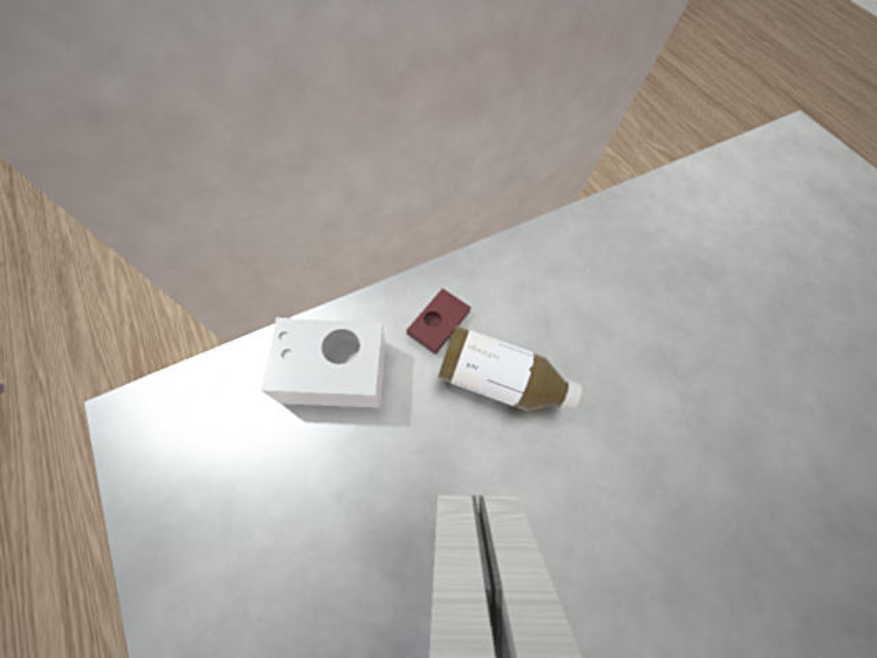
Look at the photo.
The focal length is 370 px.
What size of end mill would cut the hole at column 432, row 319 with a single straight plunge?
2.2 centimetres

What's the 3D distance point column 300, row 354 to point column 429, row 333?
14.1 centimetres

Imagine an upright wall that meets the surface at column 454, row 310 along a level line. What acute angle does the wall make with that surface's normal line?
0°

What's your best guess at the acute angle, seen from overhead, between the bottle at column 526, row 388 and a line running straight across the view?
20°

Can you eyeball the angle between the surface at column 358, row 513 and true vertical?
90°

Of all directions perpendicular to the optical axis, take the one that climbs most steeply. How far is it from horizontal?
25°

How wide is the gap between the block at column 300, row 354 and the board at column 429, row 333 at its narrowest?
2.6 centimetres

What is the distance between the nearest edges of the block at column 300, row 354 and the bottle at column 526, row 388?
6.0 centimetres

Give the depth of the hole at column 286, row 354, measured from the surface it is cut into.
0.4 centimetres

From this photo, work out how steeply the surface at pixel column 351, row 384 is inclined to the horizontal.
0°

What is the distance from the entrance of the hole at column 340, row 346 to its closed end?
3.3 centimetres

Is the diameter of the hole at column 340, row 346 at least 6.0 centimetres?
No

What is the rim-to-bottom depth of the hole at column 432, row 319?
1.1 centimetres

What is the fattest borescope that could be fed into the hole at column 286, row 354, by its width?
1.1 centimetres

